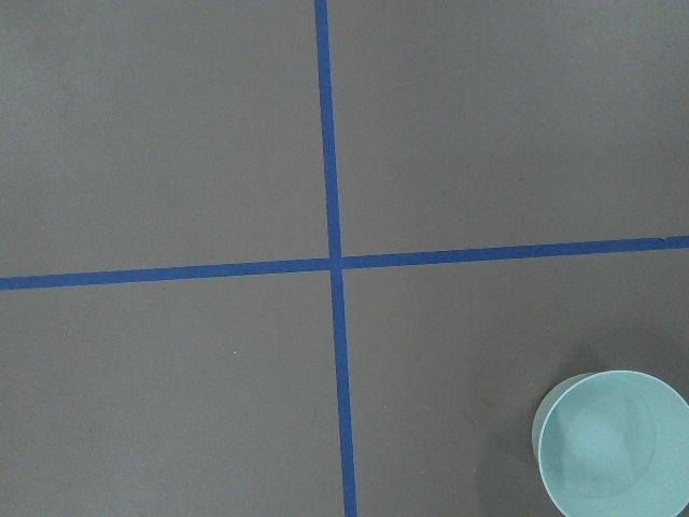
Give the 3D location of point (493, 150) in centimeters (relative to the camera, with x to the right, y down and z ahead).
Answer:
(12.3, -9.1, 41.3)

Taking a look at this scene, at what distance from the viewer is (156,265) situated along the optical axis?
0.41 metres

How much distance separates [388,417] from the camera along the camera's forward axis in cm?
41.0

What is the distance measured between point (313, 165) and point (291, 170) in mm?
19

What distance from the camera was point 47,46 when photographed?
0.42m

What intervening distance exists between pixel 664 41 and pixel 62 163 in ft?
1.68

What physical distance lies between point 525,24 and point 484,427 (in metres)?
0.34

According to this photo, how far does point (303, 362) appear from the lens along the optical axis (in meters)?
0.41

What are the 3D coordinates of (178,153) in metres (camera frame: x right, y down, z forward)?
(-0.138, -0.089, 0.415)

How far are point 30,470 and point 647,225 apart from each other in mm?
549

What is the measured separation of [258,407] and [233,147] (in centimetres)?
21.6

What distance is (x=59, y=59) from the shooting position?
0.42 metres

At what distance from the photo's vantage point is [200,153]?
1.362 ft

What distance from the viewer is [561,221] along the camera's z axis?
41.2 centimetres

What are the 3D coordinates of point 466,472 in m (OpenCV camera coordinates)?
(0.100, 0.173, 0.409)

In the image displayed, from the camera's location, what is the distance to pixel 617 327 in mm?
411

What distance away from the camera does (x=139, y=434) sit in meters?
0.41

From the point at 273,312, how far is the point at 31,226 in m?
0.21
